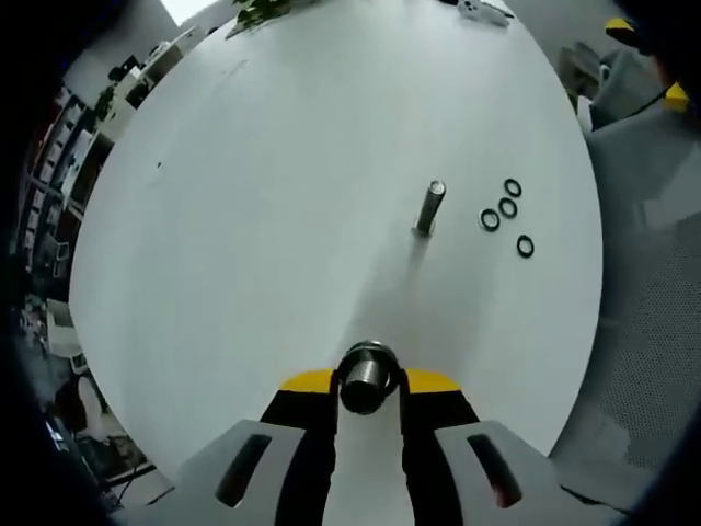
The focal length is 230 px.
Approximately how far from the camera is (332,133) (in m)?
0.194

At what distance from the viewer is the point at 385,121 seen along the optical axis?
0.629 ft

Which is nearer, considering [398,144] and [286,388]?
[286,388]

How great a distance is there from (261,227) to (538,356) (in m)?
0.262

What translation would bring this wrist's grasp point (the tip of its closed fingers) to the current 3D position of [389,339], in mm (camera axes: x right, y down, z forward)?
(19, 0, 35)

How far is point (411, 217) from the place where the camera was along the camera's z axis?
0.566ft

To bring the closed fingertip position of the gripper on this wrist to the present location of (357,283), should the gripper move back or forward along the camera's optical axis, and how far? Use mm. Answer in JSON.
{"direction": "forward", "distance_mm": 43}

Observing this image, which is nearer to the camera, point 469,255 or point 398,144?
point 469,255

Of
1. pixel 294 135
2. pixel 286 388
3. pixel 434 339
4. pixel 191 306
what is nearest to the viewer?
pixel 286 388

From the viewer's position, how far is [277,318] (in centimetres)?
16.8

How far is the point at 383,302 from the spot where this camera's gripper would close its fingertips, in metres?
0.049

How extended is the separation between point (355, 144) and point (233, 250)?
0.145 meters

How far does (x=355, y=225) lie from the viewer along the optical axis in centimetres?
17.5

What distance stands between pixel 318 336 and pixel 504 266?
6.04 inches

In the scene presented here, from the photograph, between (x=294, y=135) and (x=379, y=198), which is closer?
(x=379, y=198)

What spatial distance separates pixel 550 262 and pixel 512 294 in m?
0.053

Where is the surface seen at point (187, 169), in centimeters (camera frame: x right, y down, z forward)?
(-22.7, -12.5, 21.1)

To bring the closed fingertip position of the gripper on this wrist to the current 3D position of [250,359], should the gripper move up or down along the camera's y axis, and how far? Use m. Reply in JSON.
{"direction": "down", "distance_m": 0.026}

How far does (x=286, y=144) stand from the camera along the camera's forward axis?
0.647ft

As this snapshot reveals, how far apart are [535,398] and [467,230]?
0.161 meters

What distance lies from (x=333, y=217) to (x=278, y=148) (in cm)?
10.2

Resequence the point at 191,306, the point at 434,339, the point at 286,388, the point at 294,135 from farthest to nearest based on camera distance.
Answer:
the point at 294,135
the point at 191,306
the point at 434,339
the point at 286,388

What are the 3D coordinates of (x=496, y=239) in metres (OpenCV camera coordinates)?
(0.105, -0.022, 0.164)

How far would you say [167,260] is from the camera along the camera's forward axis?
190mm

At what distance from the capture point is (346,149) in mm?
189

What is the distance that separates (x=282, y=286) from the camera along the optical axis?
0.565 feet

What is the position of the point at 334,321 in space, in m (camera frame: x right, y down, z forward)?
(-0.023, 0.039, 0.164)
